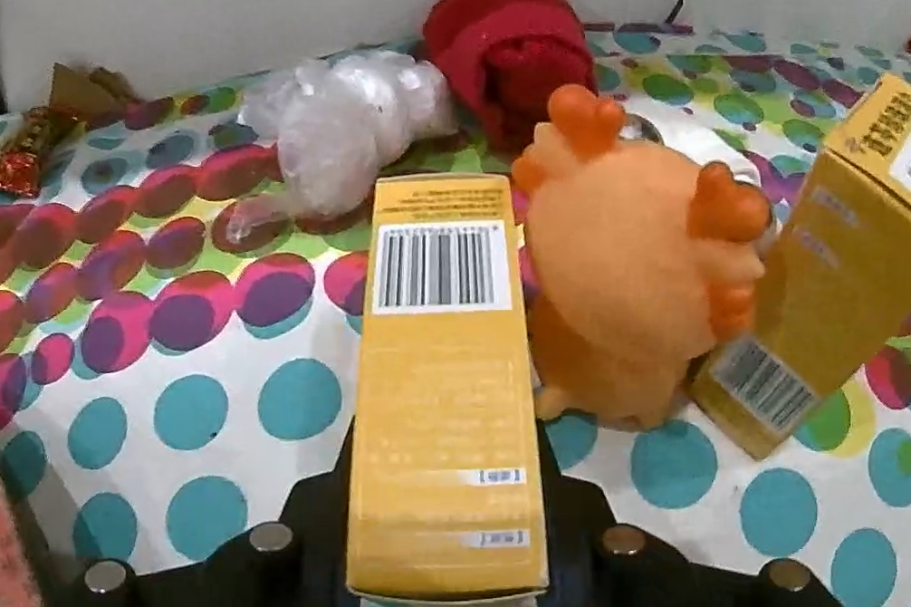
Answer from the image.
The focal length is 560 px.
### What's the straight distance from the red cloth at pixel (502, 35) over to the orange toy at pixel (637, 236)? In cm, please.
11 centimeters

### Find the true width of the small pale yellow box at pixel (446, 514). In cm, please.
3 centimeters

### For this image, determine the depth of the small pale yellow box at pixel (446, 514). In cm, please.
8 centimeters

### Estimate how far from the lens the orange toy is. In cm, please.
9 centimeters

